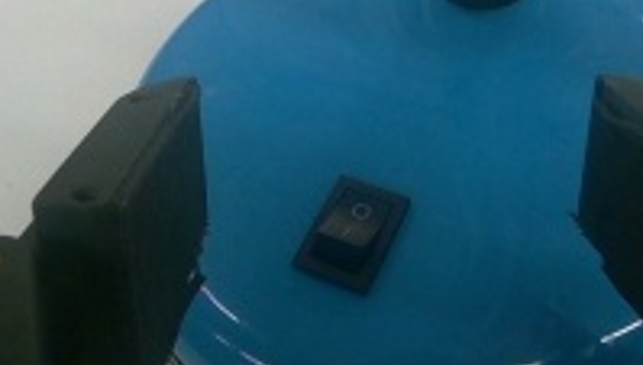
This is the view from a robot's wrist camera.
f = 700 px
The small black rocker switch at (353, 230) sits thirteen centimetres from the camera.
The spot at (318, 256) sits thirteen centimetres from the camera.
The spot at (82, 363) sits eight centimetres from the camera.
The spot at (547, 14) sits sixteen centimetres from the camera.
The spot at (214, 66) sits sixteen centimetres from the camera.
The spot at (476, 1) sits sixteen centimetres from the camera.
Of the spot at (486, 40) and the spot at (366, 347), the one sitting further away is the spot at (486, 40).
